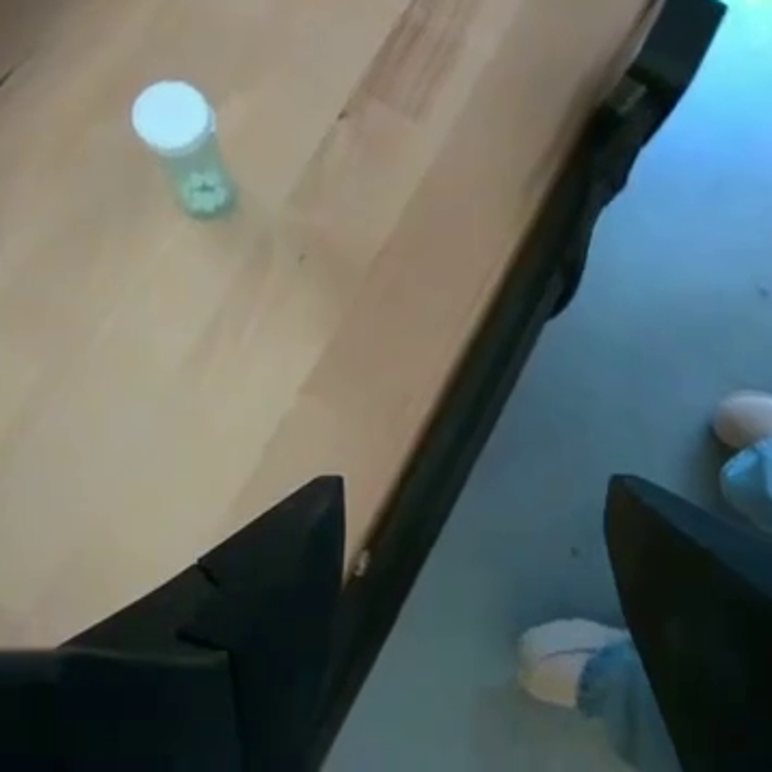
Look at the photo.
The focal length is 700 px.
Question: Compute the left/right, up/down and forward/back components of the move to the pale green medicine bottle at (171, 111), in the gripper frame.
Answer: left by 9.3 cm / up by 6.4 cm / forward by 16.6 cm

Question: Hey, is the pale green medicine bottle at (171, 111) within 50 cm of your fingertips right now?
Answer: yep

